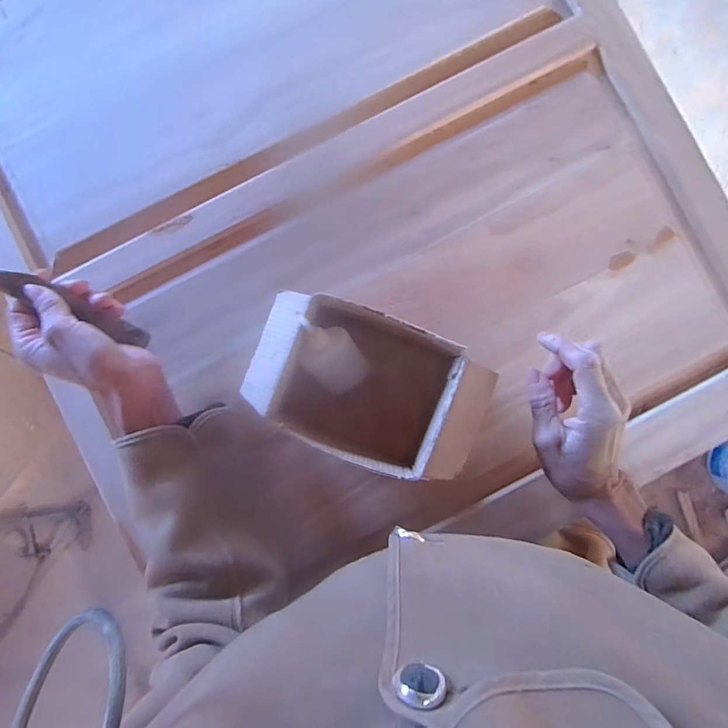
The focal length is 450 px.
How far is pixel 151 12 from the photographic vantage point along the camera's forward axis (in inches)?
18.34

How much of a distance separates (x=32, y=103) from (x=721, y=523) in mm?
2202

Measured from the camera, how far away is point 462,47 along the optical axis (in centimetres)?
46.0

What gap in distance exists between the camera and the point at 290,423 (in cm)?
39.6

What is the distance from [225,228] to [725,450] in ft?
6.18

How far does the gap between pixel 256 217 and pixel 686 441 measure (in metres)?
0.48

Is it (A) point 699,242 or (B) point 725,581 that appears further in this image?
(A) point 699,242

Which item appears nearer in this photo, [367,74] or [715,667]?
[715,667]

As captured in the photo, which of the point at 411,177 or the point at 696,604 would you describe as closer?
the point at 696,604

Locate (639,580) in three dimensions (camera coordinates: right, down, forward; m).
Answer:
(0.216, 0.170, 0.352)

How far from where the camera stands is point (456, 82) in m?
0.46

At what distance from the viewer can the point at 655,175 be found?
1.485 feet

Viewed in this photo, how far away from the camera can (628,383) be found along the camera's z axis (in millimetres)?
442

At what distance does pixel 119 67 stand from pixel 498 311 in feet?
1.52

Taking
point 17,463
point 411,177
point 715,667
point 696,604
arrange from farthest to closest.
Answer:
point 17,463, point 411,177, point 696,604, point 715,667

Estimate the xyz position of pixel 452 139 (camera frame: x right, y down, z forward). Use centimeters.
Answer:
(9.0, -22.7, 45.5)

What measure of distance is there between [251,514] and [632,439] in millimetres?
371

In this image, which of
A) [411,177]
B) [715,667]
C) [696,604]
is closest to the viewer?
[715,667]

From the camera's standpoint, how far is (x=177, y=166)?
18.22 inches

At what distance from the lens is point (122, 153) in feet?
1.53

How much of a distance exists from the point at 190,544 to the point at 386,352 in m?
0.23

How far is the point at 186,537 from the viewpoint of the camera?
35.9 centimetres

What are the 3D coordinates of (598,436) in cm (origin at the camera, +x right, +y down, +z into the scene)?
(17.6, 5.5, 33.8)
